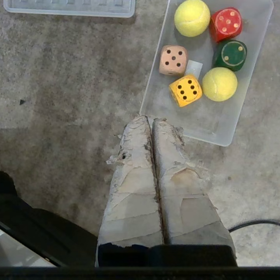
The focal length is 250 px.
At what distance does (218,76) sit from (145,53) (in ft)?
0.522

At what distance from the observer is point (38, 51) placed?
0.532 m

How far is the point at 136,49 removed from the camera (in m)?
0.529

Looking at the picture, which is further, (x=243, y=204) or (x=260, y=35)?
(x=243, y=204)

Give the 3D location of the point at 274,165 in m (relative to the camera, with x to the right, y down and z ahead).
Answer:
(0.294, 0.056, 0.560)

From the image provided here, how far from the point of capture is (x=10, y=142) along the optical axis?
22.07 inches

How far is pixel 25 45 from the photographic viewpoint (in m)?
0.531

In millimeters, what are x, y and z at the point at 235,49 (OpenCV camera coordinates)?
(177, -169, 471)

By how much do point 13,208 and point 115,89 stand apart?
0.308m

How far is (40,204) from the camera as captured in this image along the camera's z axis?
1.897ft

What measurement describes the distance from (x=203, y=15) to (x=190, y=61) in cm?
9.5

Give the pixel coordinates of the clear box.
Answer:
[209, 124]

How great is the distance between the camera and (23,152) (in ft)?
1.849

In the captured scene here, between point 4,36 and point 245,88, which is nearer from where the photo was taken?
point 245,88

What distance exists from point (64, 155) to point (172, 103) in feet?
0.883

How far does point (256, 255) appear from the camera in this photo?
590mm

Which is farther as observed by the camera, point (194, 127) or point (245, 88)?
point (194, 127)

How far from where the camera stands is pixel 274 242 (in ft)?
1.922
